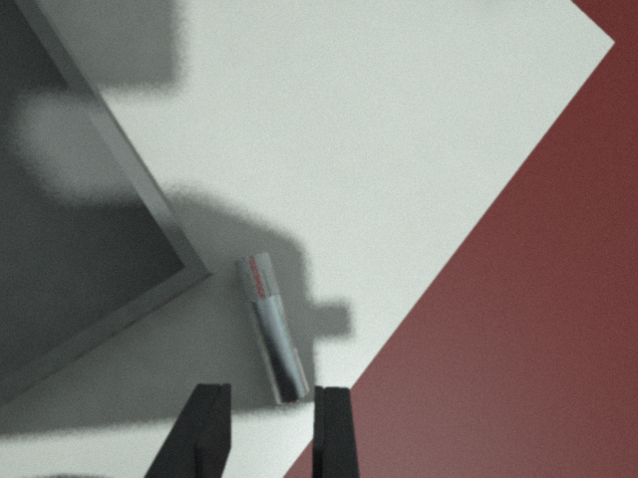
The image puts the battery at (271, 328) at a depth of 135 mm.
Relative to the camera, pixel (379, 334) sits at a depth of 151 mm.
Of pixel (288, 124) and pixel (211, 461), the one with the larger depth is pixel (288, 124).
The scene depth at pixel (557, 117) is 168 mm.
